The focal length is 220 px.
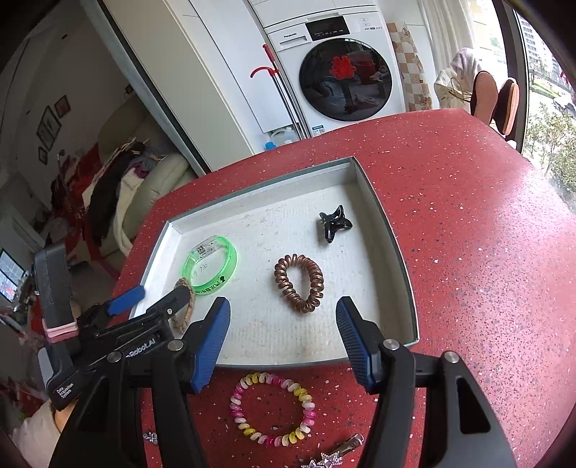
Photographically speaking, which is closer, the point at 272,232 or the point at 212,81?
the point at 272,232

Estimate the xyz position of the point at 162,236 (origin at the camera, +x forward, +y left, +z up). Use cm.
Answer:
(30.3, 18.3, 1.5)

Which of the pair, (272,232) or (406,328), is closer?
(406,328)

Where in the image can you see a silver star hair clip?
(335, 455)

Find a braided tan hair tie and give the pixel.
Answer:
(187, 310)

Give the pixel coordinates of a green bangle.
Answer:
(230,259)

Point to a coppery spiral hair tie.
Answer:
(299, 284)

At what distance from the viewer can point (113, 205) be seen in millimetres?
892

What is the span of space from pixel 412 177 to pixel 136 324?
32.4 cm

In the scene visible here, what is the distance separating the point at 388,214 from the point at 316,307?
0.121 meters

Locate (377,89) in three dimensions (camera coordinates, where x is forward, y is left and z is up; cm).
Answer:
(86.6, -49.8, 82.3)

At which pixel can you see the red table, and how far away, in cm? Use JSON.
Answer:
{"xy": [468, 223], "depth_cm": 16.3}

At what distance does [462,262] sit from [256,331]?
19.5cm

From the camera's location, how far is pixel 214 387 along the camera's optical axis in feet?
0.544

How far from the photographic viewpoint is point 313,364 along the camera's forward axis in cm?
12.3

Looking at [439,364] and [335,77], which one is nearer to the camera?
[439,364]

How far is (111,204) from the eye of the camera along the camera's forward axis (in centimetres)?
88.4

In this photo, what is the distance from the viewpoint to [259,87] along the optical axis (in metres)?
0.975

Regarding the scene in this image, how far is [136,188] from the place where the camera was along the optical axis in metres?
0.905

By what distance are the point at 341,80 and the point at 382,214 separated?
3.584 ft

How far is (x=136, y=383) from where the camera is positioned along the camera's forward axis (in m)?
0.059

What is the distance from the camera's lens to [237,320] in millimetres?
200

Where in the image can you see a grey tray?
(400, 248)
